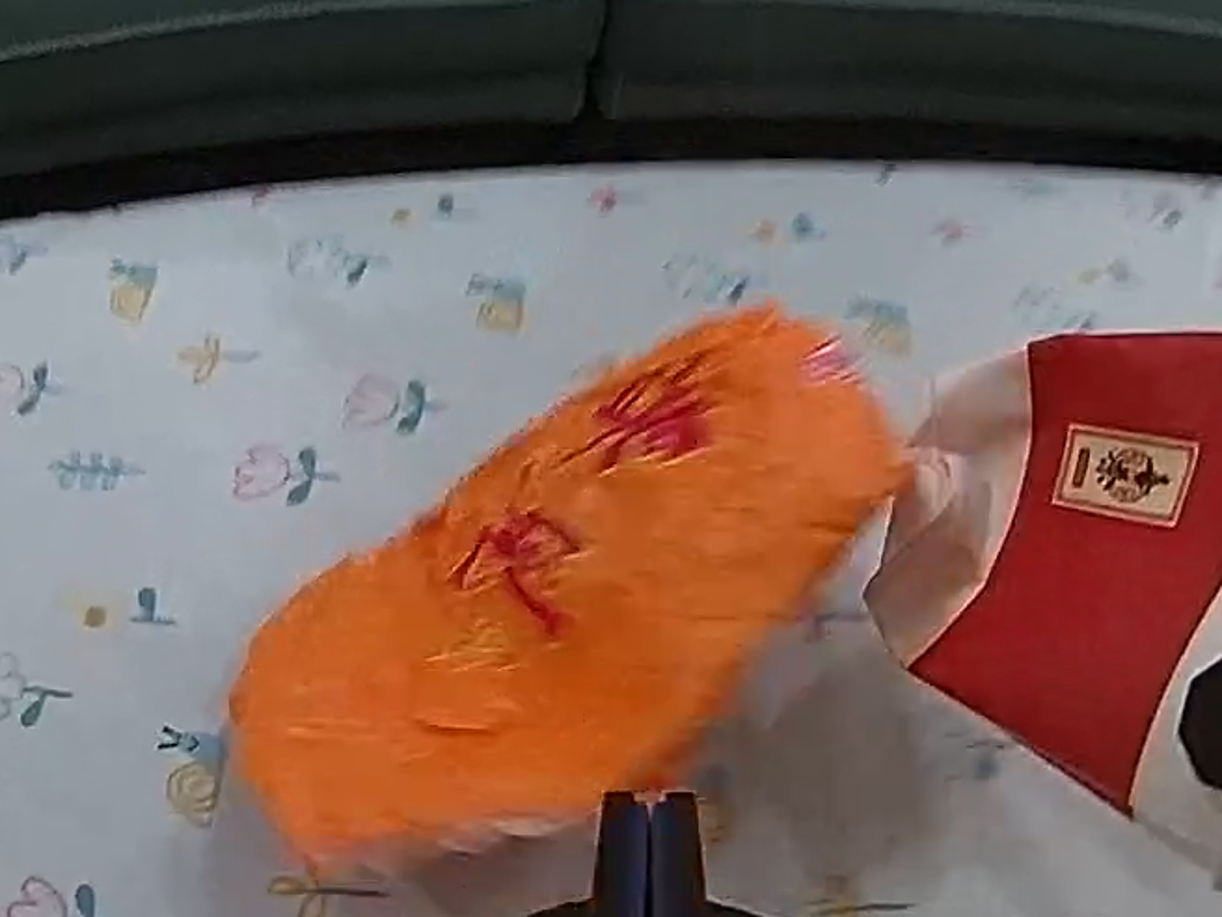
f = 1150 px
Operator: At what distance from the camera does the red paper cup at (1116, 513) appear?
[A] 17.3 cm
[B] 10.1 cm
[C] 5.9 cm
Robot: [A] 17.3 cm
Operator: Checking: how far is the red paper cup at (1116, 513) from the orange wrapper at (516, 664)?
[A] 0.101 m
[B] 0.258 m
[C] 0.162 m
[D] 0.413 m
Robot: [A] 0.101 m
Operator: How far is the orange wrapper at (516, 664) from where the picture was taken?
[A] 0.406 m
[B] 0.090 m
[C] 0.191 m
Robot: [C] 0.191 m
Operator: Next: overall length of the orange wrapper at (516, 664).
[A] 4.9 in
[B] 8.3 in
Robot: [A] 4.9 in
